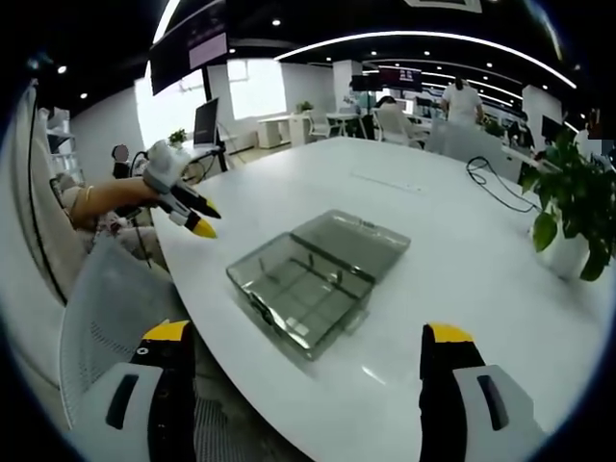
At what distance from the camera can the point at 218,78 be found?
11.557 feet

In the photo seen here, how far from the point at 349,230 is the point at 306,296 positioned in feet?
0.447

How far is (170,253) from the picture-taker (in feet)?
1.206

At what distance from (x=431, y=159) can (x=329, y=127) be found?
2961 millimetres

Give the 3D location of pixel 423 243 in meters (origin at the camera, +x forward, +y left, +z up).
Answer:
(0.328, -0.207, -0.014)

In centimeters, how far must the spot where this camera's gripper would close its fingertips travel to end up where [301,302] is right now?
13.5

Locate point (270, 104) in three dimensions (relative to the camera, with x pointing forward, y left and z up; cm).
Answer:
(462.4, 102.2, 354.8)

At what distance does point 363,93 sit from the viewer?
311.2 cm

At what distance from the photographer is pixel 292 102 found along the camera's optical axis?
4.920 metres

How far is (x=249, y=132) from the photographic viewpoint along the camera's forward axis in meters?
4.629

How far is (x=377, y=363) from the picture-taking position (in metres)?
0.179

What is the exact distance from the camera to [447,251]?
0.988 feet

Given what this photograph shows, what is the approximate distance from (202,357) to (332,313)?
0.182 m

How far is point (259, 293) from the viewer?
0.904 ft

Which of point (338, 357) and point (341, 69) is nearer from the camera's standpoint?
point (338, 357)

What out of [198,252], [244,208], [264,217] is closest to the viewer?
[198,252]

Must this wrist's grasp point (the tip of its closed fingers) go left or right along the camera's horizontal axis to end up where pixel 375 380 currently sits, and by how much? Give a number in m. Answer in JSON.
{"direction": "right", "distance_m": 0.065}

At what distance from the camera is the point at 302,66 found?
14.852ft

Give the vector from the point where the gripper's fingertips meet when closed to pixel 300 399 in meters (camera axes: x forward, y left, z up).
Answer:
(0.029, 0.012, -0.103)

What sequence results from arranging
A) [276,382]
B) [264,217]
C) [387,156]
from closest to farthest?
1. [276,382]
2. [264,217]
3. [387,156]

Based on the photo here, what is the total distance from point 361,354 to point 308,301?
99 millimetres

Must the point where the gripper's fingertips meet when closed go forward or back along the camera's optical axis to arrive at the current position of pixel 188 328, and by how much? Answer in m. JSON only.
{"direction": "back", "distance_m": 0.036}

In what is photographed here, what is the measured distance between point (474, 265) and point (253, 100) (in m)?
5.654

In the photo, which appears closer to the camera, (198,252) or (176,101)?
(198,252)

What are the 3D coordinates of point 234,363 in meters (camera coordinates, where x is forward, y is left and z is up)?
(0.190, 0.086, -0.147)

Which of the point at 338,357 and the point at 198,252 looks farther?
the point at 198,252

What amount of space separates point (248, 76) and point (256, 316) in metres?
5.770
